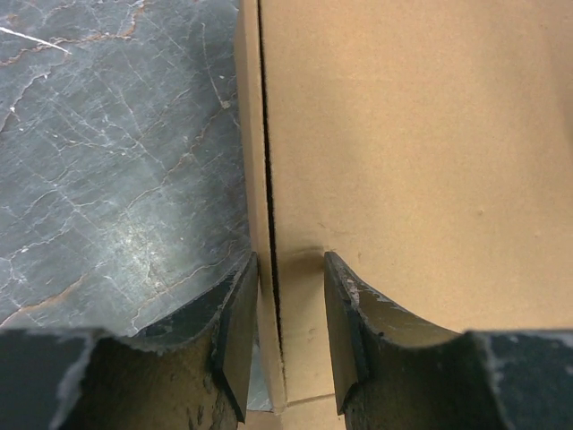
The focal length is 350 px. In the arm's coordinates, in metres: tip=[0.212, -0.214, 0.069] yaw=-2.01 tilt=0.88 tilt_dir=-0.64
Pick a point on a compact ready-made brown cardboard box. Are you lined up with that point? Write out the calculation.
Compact ready-made brown cardboard box: at (406, 125)
Going straight down, the gripper lands at: (282, 257)
Gap right in the image ~ 0.063 m
Gap up in the image ~ 0.062 m
Image right, in the arm's axes = (cos(yaw), sin(yaw)) = (cos(-2.01), sin(-2.01)) = (-0.425, -0.905)
Image up, in the arm's axes = (-sin(yaw), cos(yaw)) = (0.905, -0.425)
Move = gap right * image right + gap up * image up = 0.063 * (-0.425, -0.905) + 0.062 * (0.905, -0.425) = (0.029, -0.083) m
New position = tip + move = (0.212, -0.214) + (0.029, -0.083) = (0.241, -0.297) m
Length of the move = sqrt(0.029**2 + (-0.083)**2) = 0.088 m
Lined up (within 0.02 m)? 0.088 >= 0.02, so no
